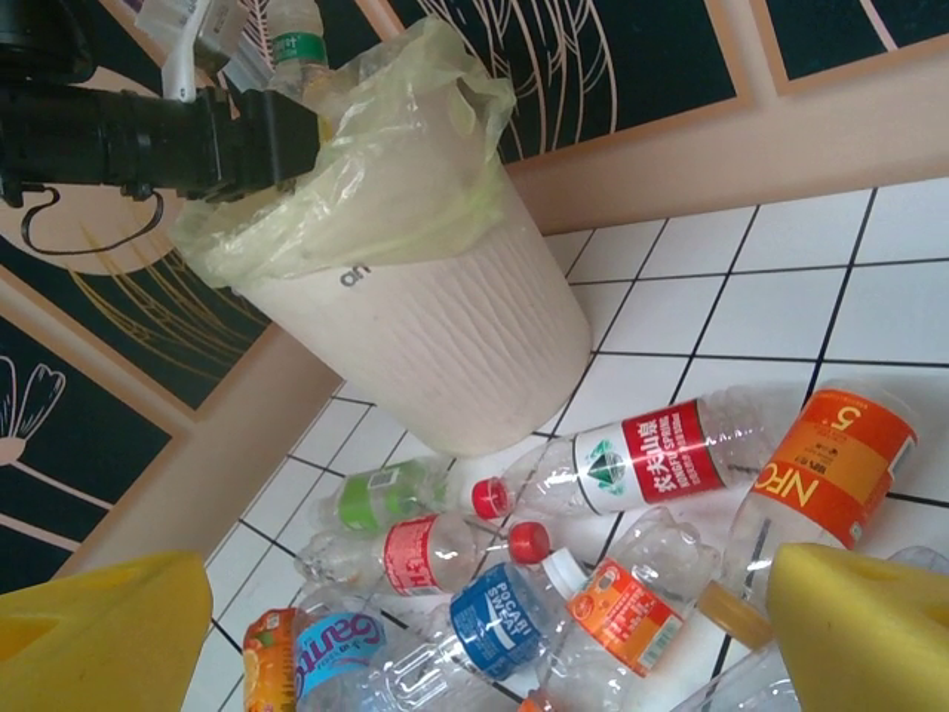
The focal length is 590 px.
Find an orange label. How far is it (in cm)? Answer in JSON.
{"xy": [630, 622], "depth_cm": 33.0}
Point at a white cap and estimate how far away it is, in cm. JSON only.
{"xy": [561, 567], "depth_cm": 38.2}
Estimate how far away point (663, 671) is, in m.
0.348
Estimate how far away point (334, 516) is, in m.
0.554
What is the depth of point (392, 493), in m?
0.515
